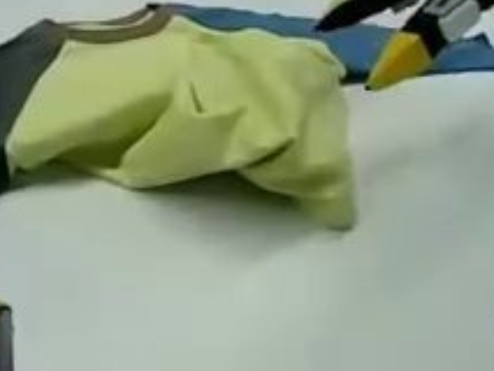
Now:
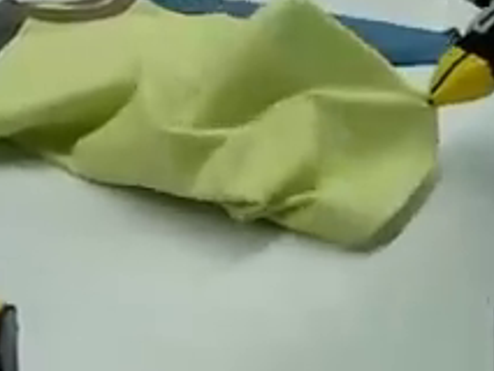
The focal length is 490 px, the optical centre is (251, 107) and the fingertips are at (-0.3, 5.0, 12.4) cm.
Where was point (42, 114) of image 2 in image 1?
[88, 133]
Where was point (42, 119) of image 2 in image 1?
[89, 137]
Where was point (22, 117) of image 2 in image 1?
[69, 136]
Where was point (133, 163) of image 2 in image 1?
[176, 175]
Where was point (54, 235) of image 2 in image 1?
[105, 249]
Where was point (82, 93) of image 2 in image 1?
[124, 110]
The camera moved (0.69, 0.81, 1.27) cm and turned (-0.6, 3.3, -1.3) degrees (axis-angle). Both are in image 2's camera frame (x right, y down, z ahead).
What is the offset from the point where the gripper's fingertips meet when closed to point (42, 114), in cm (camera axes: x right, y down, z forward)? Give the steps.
Match in image 1: (88, 133)
Lens distortion: too large to triangulate
Depth by eye: about 26.2 cm
Right of the camera: about -11.9 cm
Down from the camera: about 0.4 cm
From the fingertips = (right, down, depth) - fingertips = (-11.9, 0.4, 26.2) - (-0.3, 5.0, 12.4) = (-11.6, -4.6, 13.8) cm
Would closing now pinch that exact spot? no
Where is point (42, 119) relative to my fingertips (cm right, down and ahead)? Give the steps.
Match in image 1: (89, 137)
Lens distortion: too large to triangulate
Depth by eye: about 26.3 cm
Right of the camera: about -11.9 cm
Down from the camera: about 0.7 cm
From the fingertips = (right, down, depth) - fingertips = (-11.9, 0.7, 26.3) - (-0.3, 5.0, 12.4) = (-11.6, -4.3, 13.9) cm
Would closing now pinch that exact spot? no
